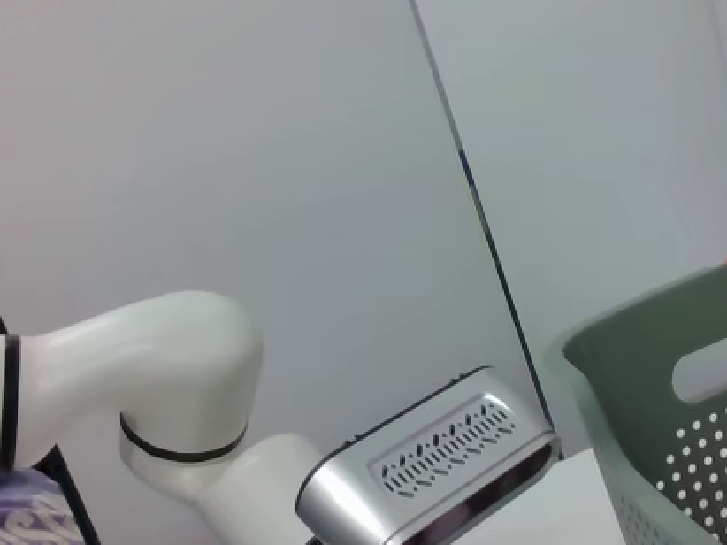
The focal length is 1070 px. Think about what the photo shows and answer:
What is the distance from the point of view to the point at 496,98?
853 millimetres

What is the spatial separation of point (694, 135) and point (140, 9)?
17.62 inches

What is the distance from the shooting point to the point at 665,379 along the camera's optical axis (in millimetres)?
545

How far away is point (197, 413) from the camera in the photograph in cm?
49.5

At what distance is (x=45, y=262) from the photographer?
85.5 centimetres

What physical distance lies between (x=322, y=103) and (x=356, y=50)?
49 mm

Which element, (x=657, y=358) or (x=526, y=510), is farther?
(x=526, y=510)

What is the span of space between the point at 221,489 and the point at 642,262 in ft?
1.641

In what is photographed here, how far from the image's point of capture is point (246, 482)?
501 millimetres

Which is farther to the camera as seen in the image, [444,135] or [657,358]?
[444,135]

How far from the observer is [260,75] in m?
0.839

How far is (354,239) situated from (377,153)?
7.3 cm

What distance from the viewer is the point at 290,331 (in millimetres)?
882

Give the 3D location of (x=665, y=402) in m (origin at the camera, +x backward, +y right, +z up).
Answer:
(-0.547, 0.157, -0.068)

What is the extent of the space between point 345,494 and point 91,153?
0.500 meters

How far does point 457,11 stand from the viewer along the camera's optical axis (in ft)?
2.746

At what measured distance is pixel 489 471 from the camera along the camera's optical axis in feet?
1.382

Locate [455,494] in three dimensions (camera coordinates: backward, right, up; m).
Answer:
(-0.415, 0.036, -0.086)

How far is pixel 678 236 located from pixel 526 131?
0.159 metres

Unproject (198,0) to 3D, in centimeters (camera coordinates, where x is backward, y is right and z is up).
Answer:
(-82.4, -12.3, 20.5)

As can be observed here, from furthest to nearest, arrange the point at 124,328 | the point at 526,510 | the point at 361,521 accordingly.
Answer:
1. the point at 526,510
2. the point at 124,328
3. the point at 361,521

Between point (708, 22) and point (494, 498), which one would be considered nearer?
point (494, 498)

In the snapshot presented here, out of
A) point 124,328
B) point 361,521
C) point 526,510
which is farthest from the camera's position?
point 526,510
